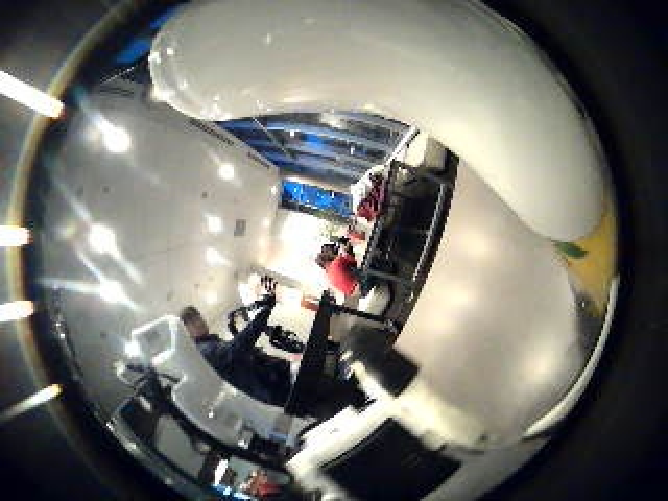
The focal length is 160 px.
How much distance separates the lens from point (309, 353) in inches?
24.39

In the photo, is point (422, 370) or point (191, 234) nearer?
point (422, 370)

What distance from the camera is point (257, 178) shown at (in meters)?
4.503

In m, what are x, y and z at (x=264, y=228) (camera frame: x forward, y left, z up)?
(5.599, 2.592, 0.687)

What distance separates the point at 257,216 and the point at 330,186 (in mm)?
2748

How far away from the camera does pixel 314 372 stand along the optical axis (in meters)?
0.530

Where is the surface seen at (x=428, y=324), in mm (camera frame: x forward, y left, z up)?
(249, -178, -145)

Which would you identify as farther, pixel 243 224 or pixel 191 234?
pixel 243 224

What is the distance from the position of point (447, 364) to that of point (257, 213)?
5.758 meters

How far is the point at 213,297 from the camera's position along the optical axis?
373.6 centimetres

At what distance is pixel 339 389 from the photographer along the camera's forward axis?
47.1cm

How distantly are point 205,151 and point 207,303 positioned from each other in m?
3.875

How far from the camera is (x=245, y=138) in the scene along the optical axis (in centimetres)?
360.3

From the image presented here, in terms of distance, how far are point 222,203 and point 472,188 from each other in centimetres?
460.9

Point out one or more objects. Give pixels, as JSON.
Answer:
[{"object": "broad white rounded form", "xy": [397, 84]}]

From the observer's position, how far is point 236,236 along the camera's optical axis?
14.163ft

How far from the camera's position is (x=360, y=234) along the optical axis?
148.5cm
